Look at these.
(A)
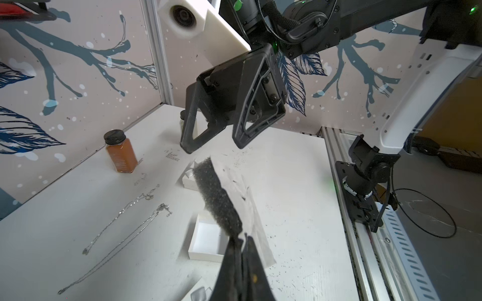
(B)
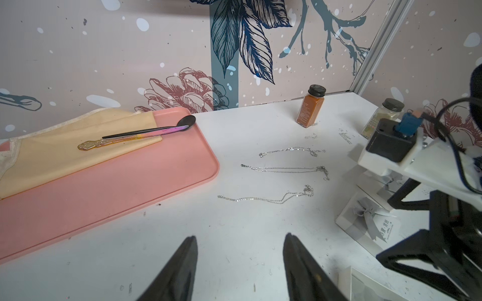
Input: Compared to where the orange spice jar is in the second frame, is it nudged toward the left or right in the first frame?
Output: Left.
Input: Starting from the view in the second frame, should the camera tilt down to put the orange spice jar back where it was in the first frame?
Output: No.
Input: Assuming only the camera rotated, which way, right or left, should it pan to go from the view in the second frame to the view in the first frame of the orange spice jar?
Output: Right.
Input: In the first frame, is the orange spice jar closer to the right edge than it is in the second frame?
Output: No.
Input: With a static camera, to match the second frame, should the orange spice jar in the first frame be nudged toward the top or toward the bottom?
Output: Toward the top.
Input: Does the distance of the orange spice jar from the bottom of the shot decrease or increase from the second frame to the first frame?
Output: Decrease.
